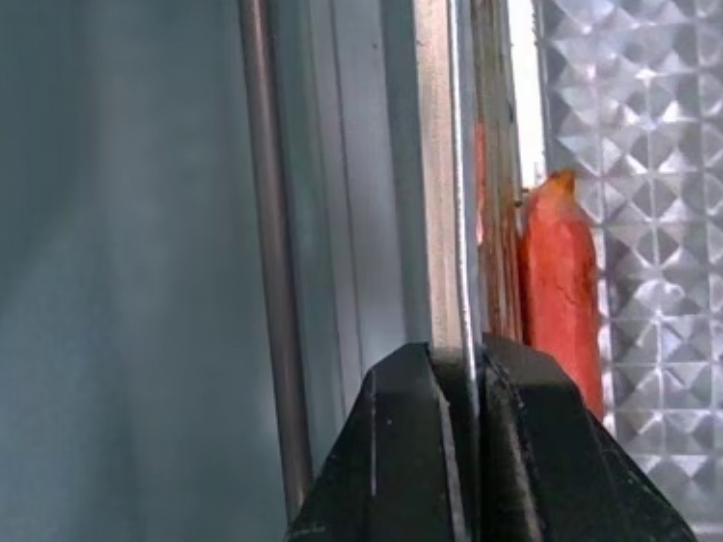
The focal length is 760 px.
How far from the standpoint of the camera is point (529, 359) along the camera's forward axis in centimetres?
8.1

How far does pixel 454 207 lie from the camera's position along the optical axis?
0.081m

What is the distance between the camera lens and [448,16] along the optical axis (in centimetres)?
8.1

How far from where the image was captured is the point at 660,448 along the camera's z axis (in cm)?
27.5

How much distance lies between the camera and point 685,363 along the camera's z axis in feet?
0.897

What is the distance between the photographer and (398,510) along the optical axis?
63mm

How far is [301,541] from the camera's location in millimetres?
62

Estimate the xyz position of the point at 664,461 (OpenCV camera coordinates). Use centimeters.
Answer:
(11.1, 7.0, 27.5)

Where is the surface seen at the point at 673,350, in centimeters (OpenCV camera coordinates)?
(11.3, 2.9, 27.4)

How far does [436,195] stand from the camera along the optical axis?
3.20 inches

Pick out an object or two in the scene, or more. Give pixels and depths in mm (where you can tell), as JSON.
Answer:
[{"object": "sausage", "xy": [560, 292]}, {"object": "tray", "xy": [681, 184], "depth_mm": 272}]
